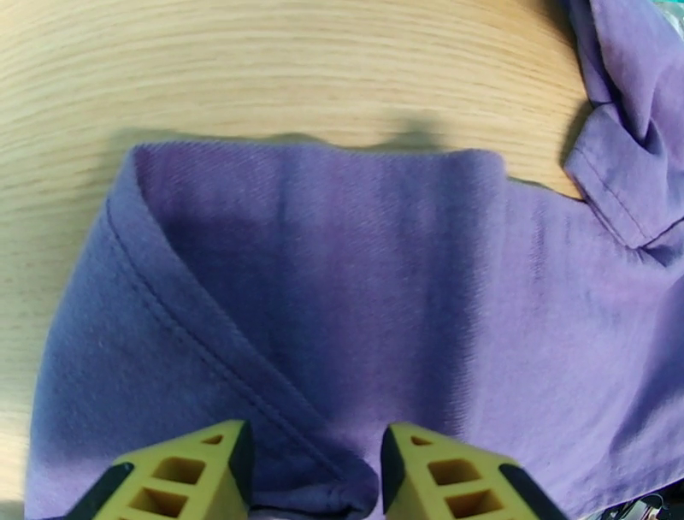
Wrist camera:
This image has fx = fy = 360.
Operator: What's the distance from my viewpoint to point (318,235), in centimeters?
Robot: 10.5 cm.
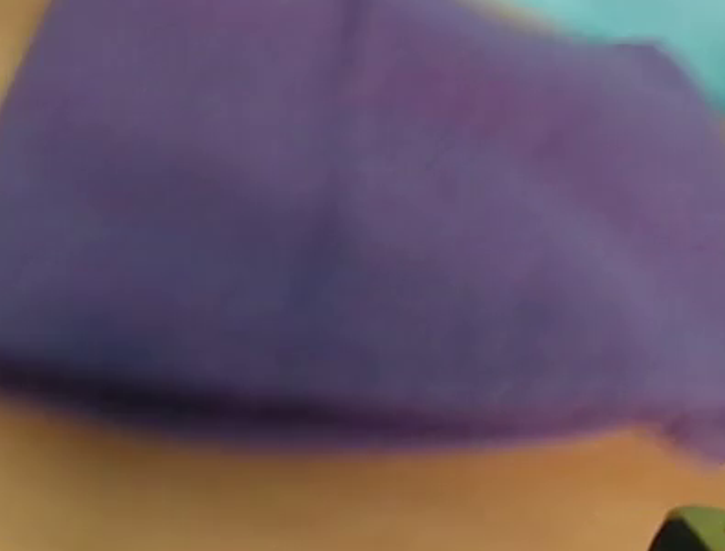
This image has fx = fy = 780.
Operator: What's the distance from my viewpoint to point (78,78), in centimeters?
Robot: 25.8 cm.
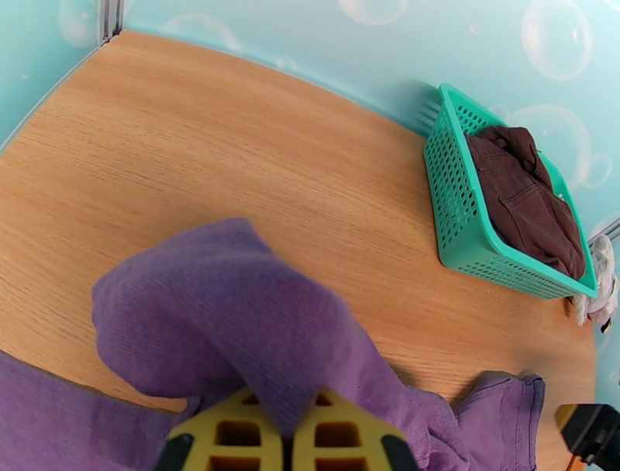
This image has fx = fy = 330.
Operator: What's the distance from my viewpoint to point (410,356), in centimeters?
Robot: 27.9 cm.
